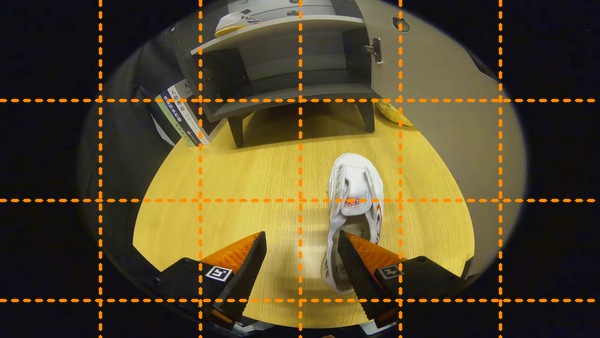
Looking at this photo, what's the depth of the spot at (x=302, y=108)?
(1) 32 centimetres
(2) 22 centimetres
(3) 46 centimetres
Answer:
3
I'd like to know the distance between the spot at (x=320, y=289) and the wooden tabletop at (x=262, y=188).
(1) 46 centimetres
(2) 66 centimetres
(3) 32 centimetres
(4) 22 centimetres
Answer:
4
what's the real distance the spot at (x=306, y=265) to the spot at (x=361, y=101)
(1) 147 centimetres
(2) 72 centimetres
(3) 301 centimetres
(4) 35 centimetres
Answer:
4
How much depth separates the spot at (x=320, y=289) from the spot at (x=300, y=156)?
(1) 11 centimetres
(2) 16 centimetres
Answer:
2
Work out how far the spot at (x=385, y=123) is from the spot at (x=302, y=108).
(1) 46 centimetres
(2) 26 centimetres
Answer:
2
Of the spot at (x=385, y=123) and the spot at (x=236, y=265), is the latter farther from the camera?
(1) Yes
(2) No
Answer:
2
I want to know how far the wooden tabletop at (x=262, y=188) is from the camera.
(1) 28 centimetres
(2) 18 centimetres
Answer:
1
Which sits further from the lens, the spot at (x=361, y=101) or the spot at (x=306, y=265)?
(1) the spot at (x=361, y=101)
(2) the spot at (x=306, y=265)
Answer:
1
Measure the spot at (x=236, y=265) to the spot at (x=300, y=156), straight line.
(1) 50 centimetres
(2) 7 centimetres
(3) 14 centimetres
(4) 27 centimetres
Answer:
4
